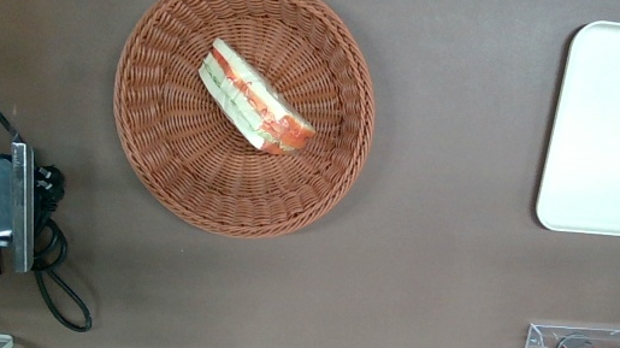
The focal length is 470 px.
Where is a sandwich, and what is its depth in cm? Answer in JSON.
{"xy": [254, 95], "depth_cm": 51.7}
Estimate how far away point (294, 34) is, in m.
0.540
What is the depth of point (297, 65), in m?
0.555
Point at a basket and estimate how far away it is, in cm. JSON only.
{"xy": [188, 181], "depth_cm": 56.4}
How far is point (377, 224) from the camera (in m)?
0.624
